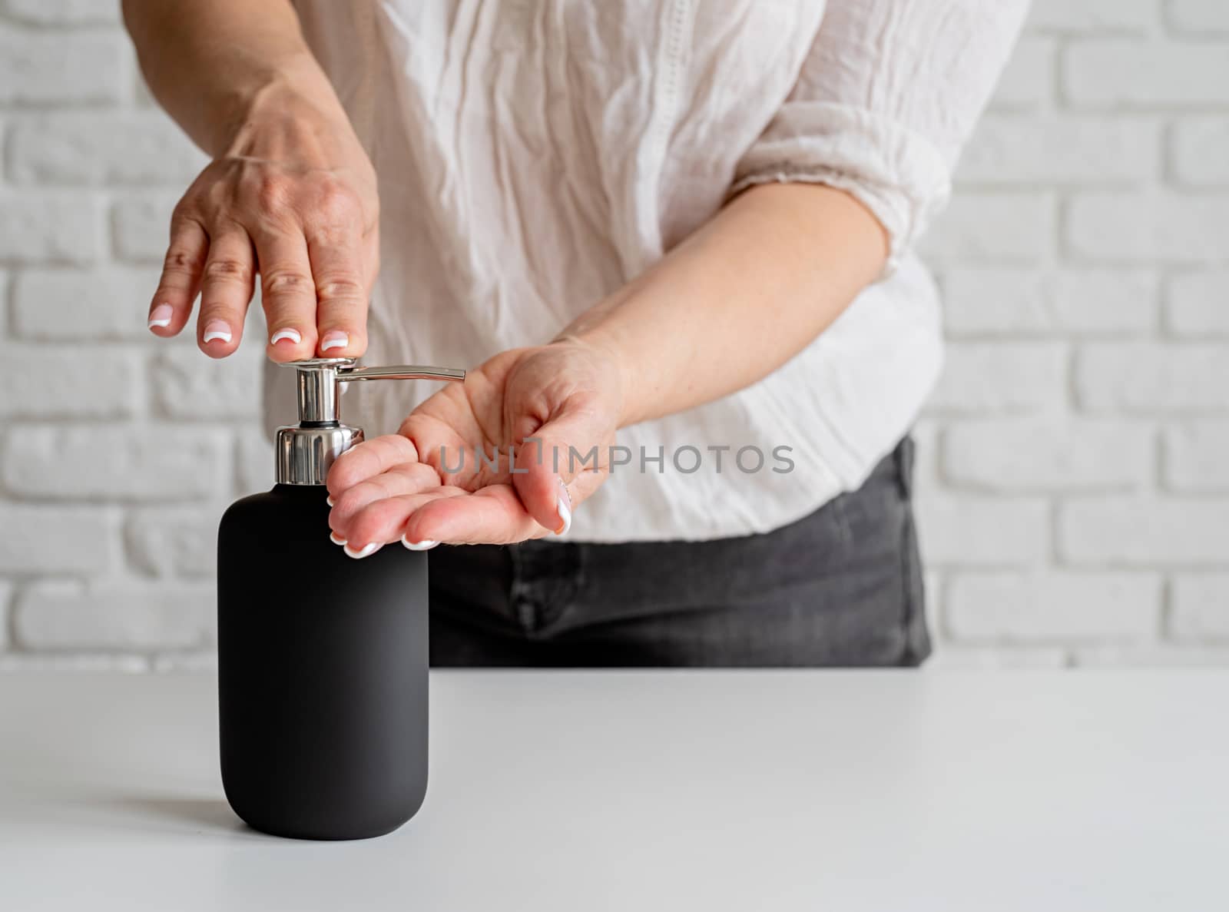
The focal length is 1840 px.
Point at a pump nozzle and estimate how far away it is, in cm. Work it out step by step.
Position in the image: (326, 414)
Edge pixels: (279, 459), (458, 368)
Apparent size = √((458 − 279)² + (459 − 368)²) = 201 px
True size ≈ 8.1 cm
Depth = focal length × true size / apparent size = 1840 × 8.1 / 201 = 74.1 cm
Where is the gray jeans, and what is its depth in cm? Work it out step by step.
Position in the image: (700, 592)
Edge pixels: (434, 618), (921, 574)
Apparent size = √((921 − 434)² + (618 − 574)²) = 489 px
True size ≈ 28.7 cm
Depth = focal length × true size / apparent size = 1840 × 28.7 / 489 = 108.0 cm
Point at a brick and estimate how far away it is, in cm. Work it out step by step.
Position in the image: (1052, 608)
Edge pixels: (949, 608), (1161, 605)
Apparent size = √((1161 − 949)² + (608 − 605)²) = 212 px
True size ≈ 17.5 cm
Depth = focal length × true size / apparent size = 1840 × 17.5 / 212 = 151.9 cm
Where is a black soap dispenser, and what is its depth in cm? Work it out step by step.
Position in the image: (317, 641)
Edge pixels: (310, 362), (325, 837)
Apparent size = √((325 − 310)² + (837 − 362)²) = 475 px
True size ≈ 19.0 cm
Depth = focal length × true size / apparent size = 1840 × 19.0 / 475 = 73.6 cm
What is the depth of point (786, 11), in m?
0.95
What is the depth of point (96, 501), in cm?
145.5
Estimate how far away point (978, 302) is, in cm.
147.6
